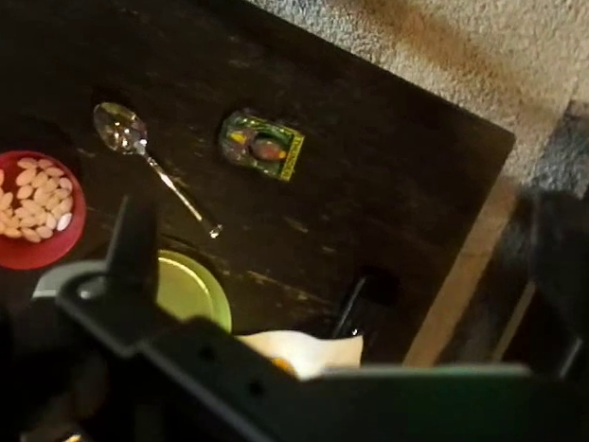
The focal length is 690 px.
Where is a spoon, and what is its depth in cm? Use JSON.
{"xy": [120, 126], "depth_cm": 72.4}
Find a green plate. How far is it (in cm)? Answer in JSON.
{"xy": [192, 296], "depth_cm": 76.8}
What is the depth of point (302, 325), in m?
0.797
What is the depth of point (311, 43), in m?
0.746
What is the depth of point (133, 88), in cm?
72.4
